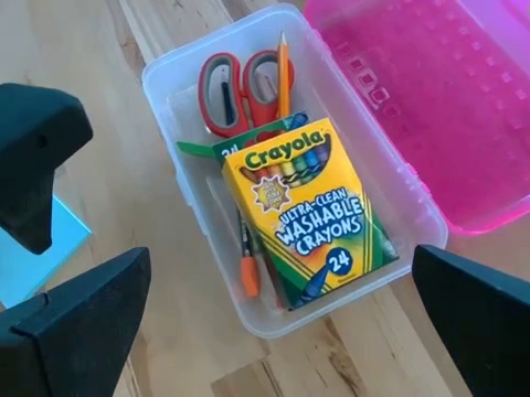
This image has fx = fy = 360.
Input: Before I pick it up, is the Crayola crayon box wider than 0.1 m? Reply YES or NO.
Output: NO.
Input: Which is closer to the camera if you compare the Crayola crayon box and the orange pencil near (284, 77)?
Output: The Crayola crayon box.
Input: How far off is the red-handled scissors from whoever took this picture? Round it.
Output: About 0.26 m.
